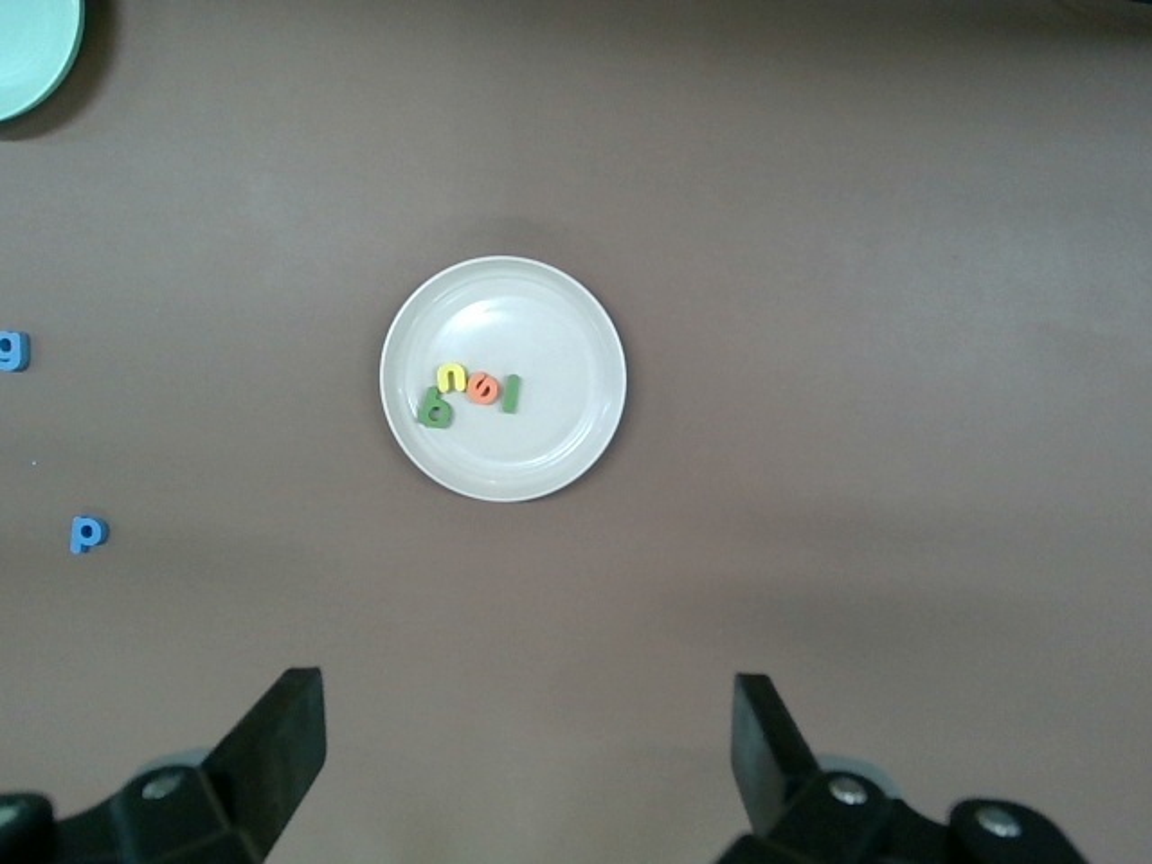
the beige plate est. width (centimetres) = 20.0
distance camera to the beige plate (centimetres) = 59.1
